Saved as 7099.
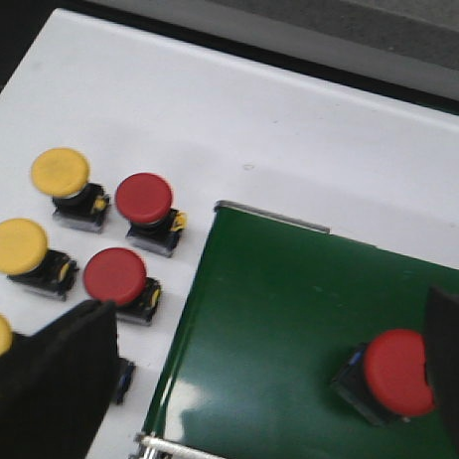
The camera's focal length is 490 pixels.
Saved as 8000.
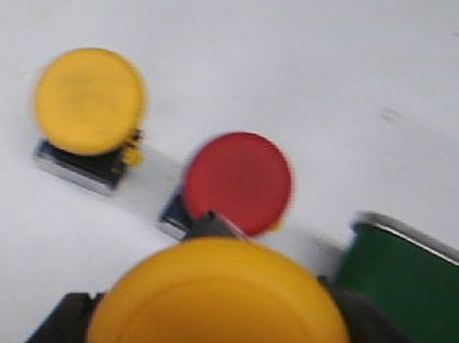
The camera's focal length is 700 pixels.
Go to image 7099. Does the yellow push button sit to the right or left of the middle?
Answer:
Left.
